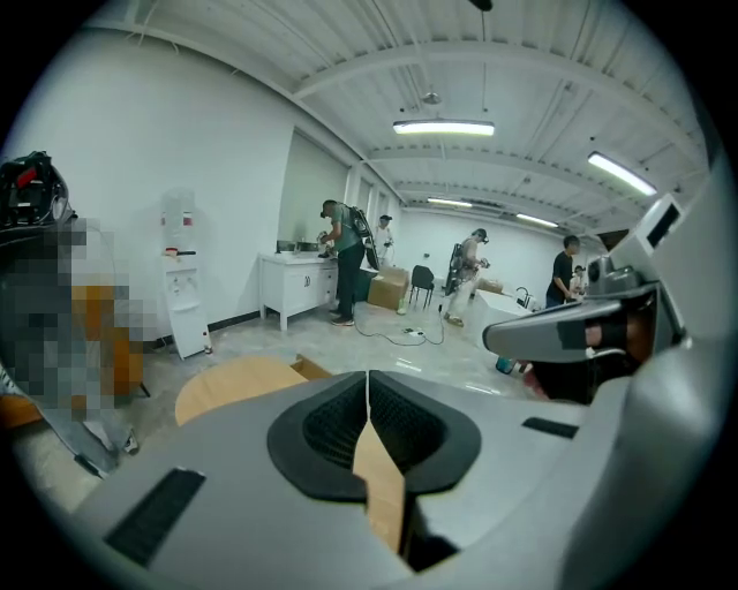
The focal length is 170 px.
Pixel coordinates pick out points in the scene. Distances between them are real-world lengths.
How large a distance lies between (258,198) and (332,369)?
1848 millimetres

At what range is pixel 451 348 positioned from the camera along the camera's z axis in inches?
75.11

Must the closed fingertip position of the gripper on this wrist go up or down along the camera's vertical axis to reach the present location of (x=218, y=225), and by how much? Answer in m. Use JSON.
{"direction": "up", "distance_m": 0.660}

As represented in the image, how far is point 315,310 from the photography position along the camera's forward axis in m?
2.422

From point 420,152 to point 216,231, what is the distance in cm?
309.4

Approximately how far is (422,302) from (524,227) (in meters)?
3.619

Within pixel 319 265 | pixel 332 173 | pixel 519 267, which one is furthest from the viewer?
pixel 519 267

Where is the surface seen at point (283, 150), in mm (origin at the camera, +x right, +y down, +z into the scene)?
(-967, -1624, 1563)

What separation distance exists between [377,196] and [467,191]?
221.8 centimetres

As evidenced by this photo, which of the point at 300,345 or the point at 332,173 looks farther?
the point at 332,173

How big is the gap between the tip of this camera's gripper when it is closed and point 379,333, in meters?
2.013

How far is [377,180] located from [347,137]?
5.421ft

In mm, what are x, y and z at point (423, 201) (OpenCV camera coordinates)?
(1614, -2563, 4502)

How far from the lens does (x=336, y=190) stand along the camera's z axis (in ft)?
9.138

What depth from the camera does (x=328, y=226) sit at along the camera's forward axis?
283.9 centimetres

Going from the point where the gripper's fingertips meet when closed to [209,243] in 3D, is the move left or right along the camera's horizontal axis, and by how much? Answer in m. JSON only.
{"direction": "left", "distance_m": 1.438}

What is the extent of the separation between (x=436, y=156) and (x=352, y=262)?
7.451ft

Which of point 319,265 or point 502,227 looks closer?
point 319,265

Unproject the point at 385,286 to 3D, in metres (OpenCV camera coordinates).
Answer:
(0.315, -0.076, 2.916)

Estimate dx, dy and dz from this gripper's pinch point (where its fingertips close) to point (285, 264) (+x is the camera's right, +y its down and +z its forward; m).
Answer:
(-0.799, -0.310, 1.475)

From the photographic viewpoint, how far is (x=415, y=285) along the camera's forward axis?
3264 millimetres

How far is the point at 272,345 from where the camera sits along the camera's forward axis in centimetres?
148.8

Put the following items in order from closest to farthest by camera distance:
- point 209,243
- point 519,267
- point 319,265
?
point 209,243 < point 319,265 < point 519,267

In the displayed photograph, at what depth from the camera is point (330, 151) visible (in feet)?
7.629

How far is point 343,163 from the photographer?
2.720 meters

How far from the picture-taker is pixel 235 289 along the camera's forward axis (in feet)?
5.182

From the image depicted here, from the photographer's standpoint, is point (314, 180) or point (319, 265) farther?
point (314, 180)
